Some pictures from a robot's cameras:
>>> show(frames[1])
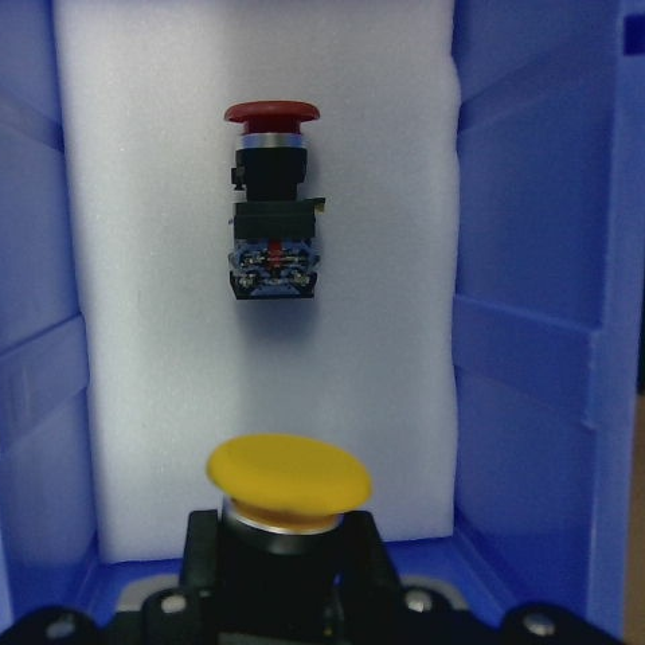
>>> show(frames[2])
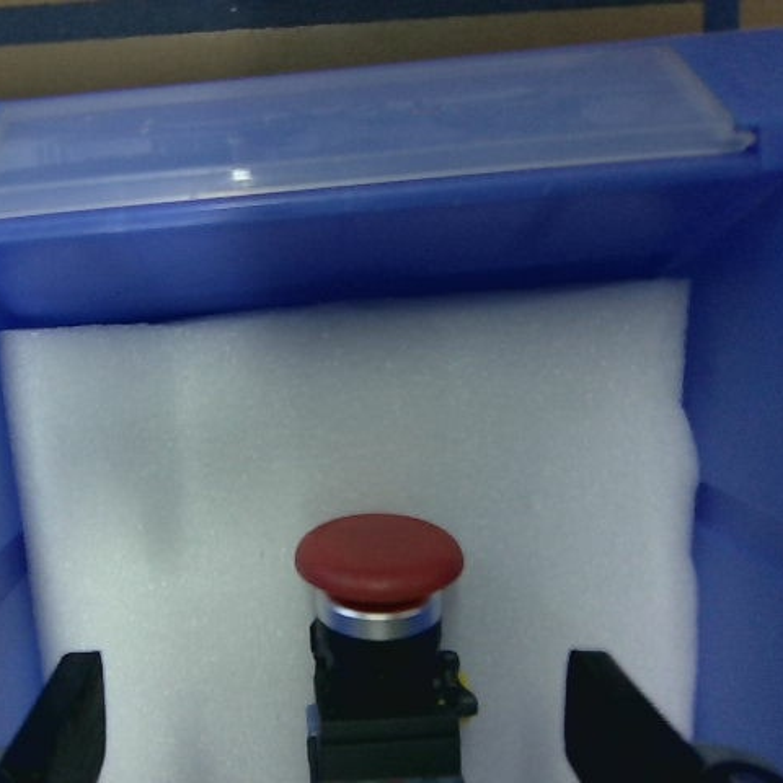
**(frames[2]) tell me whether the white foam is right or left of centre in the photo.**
Right

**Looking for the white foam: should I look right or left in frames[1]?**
Left

